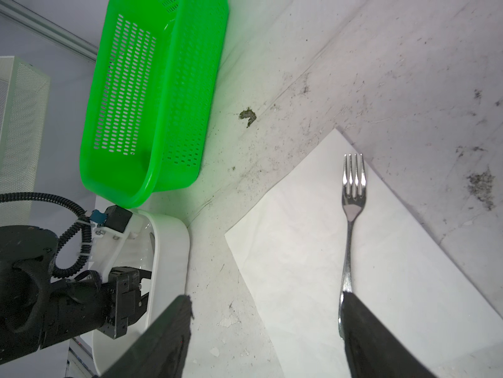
Query: Sideways distance, fingertips to the white paper napkin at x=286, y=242?
(A) right by 3 cm
(B) left by 3 cm
Result: (A) right by 3 cm
Query: Sideways distance, fingertips to the silver fork?
(A) right by 9 cm
(B) left by 9 cm
Result: (A) right by 9 cm
Query: please estimate depth for the silver fork
(A) 78 cm
(B) 149 cm
(C) 22 cm
(D) 41 cm
Result: (C) 22 cm
